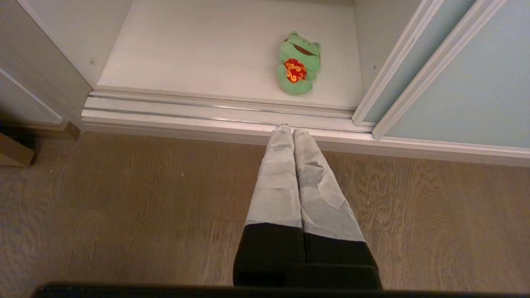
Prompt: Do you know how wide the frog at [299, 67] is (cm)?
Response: I'd say 11.3 cm.

